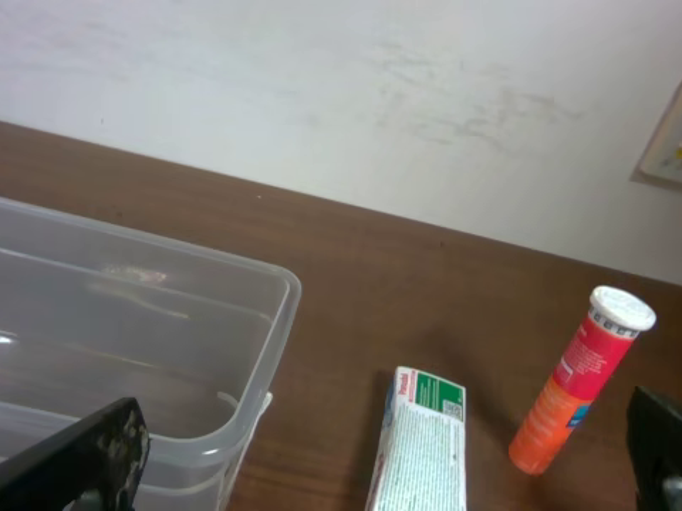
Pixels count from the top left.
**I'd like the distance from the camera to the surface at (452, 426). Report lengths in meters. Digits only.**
0.287

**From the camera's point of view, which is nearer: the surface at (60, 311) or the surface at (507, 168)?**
surface at (60, 311)

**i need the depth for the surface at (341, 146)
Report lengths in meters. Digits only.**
0.595

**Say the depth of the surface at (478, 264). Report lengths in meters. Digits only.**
0.556

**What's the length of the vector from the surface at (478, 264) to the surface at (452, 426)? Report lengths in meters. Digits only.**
0.302

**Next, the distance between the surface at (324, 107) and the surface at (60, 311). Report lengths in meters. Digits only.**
0.382

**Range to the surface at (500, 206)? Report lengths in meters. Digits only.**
0.607

